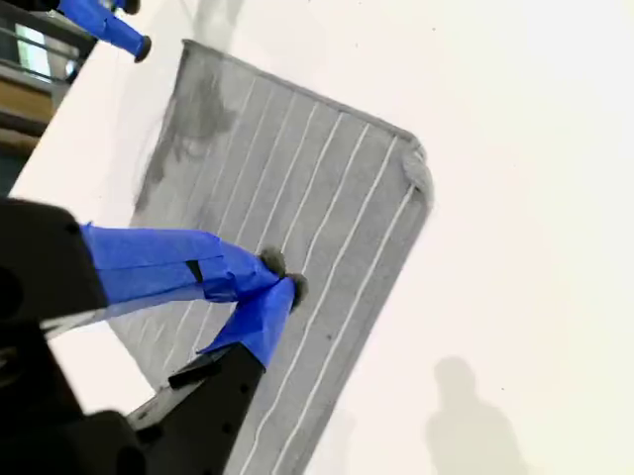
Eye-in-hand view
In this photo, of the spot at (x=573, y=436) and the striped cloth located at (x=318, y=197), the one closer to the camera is the spot at (x=573, y=436).
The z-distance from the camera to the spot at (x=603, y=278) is 201 millimeters.
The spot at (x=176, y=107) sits 400 millimeters from the camera.
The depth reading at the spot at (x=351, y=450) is 278 millimeters.
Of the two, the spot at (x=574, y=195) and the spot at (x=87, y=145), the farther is the spot at (x=87, y=145).
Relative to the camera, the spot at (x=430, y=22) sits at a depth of 246 millimeters.
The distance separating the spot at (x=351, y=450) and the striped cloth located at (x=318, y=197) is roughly 161 millimeters.
